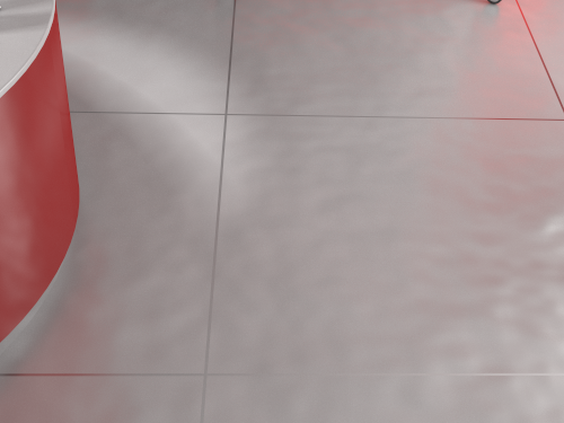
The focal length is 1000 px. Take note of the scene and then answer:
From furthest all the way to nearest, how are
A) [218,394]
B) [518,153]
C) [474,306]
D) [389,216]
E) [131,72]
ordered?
[131,72] > [518,153] > [389,216] > [474,306] > [218,394]

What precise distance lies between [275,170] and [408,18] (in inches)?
59.6

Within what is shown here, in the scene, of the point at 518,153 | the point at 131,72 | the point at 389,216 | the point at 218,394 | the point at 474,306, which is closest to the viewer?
the point at 218,394

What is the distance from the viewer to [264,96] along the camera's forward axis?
444cm

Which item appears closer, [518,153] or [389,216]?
[389,216]

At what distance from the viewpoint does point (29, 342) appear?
324cm

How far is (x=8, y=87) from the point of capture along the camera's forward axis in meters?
2.80

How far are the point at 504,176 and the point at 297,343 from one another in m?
1.26

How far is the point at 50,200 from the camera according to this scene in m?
3.21

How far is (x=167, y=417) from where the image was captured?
3001 mm

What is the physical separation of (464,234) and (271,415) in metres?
1.12

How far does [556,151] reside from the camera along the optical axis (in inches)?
163

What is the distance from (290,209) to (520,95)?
1366 millimetres

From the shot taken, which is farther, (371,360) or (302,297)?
(302,297)

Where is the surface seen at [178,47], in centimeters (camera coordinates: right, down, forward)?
(-49, -78, 477)

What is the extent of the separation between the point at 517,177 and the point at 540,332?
2.88 feet

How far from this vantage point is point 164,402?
120 inches

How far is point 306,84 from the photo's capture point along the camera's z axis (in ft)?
14.9

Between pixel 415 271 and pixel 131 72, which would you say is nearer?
pixel 415 271

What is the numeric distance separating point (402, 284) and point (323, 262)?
30cm

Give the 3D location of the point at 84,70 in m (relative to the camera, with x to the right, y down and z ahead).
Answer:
(-0.90, -0.64, 4.59)

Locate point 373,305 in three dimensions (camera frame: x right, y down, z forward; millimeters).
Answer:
(312, 317, 3391)

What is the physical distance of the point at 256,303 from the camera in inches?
133
